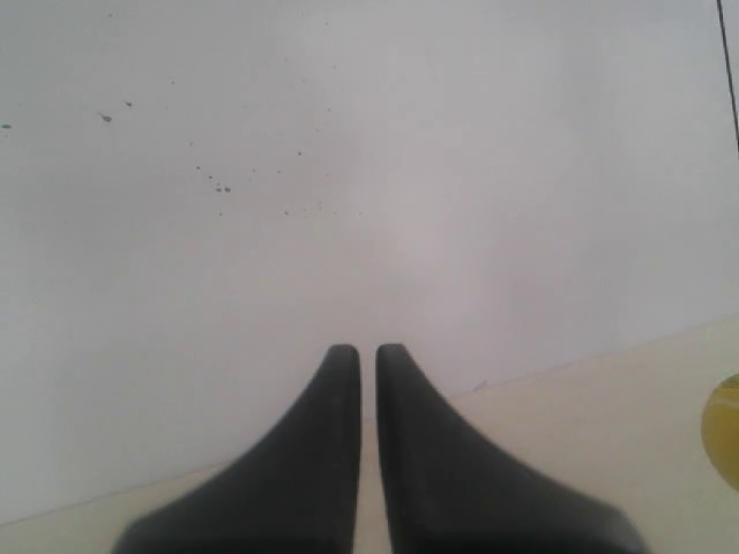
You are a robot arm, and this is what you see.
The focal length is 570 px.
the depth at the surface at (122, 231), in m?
Approximately 0.598 m.
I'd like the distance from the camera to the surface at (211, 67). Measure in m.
Approximately 0.609 m.
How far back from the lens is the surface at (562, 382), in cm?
Approximately 75.0 cm.
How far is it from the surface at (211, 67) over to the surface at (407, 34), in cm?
Approximately 22.5 cm.
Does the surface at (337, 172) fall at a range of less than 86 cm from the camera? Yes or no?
Yes.
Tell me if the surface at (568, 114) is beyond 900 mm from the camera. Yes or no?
No.
